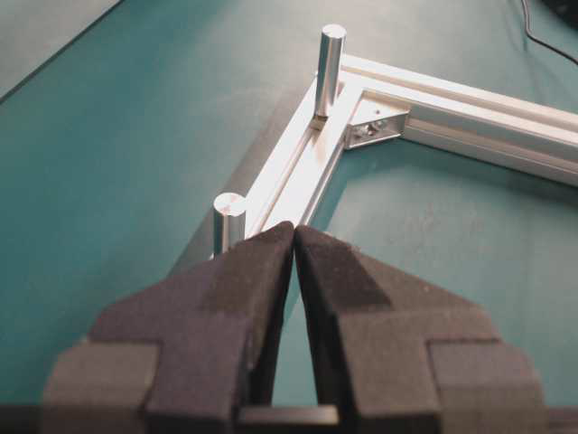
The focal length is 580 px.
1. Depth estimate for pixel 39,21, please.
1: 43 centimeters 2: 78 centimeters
1: 43 centimeters
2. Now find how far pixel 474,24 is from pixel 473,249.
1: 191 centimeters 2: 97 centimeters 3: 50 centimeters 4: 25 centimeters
4: 25 centimeters
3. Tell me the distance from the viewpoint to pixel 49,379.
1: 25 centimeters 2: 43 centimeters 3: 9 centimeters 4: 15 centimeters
3: 9 centimeters
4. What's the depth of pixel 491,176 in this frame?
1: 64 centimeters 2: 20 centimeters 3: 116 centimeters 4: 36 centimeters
4: 36 centimeters
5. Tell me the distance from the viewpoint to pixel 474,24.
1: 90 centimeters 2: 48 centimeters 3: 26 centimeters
2: 48 centimeters
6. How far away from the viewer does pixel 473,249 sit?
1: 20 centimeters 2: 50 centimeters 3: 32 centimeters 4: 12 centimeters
3: 32 centimeters
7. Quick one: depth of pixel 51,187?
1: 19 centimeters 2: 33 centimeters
2: 33 centimeters
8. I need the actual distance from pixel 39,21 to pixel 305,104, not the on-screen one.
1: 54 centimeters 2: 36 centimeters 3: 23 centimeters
3: 23 centimeters
